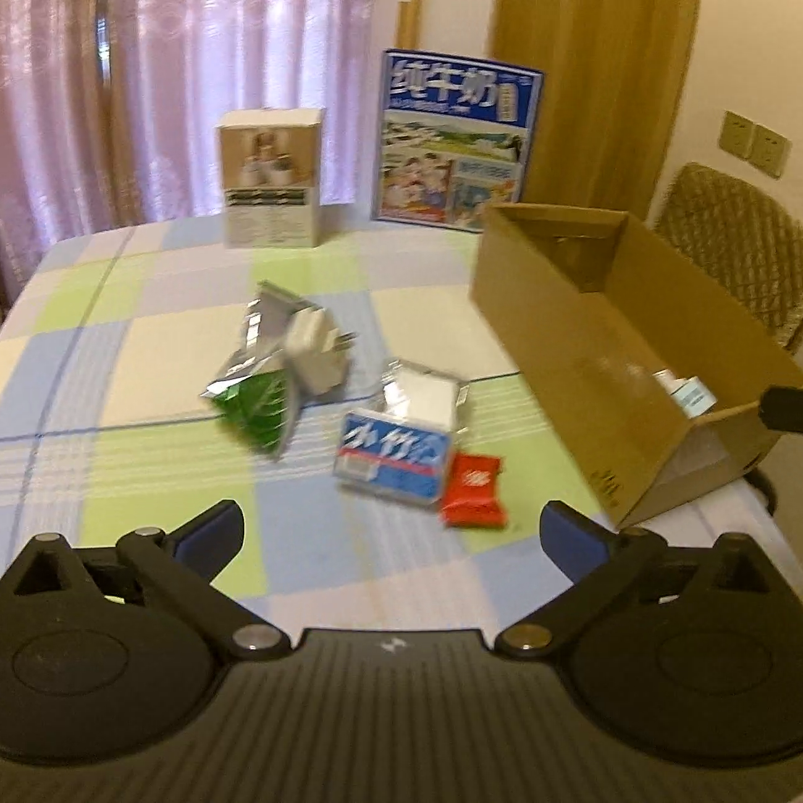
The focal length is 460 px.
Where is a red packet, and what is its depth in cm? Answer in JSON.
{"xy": [473, 491], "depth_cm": 33.1}
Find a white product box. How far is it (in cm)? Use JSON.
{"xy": [271, 176], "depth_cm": 53.6}
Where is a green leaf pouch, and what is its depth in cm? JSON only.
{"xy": [256, 402], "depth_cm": 36.1}
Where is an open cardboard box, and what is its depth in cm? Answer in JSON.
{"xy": [618, 346], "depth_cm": 30.0}
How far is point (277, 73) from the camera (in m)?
1.153
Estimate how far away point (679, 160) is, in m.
0.798
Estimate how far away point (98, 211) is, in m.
1.222
